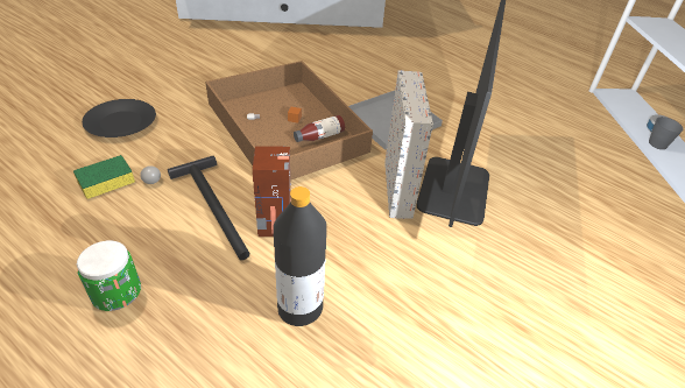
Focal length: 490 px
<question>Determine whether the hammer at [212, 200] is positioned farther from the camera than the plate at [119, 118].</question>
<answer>No.</answer>
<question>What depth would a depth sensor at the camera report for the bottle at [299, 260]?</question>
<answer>Around 82.4 cm.</answer>
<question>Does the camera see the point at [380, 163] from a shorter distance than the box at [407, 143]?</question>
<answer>No.</answer>
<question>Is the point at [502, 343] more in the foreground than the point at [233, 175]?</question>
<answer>Yes.</answer>
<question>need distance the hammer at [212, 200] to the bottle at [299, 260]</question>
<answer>Around 40.8 cm.</answer>
